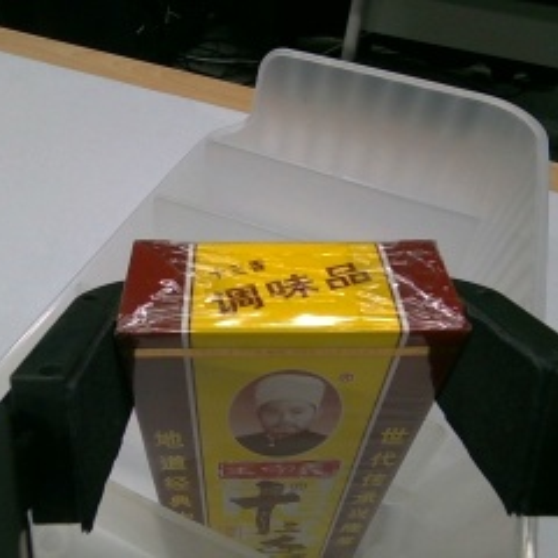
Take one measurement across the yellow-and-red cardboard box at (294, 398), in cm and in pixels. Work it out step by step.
Real span ≈ 4.9 cm
Edges: (136, 398), (433, 398)
Span in the image = 433 − 136 = 297 px
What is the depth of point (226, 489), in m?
0.105
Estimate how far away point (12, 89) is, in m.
0.375
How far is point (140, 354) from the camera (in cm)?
7.6
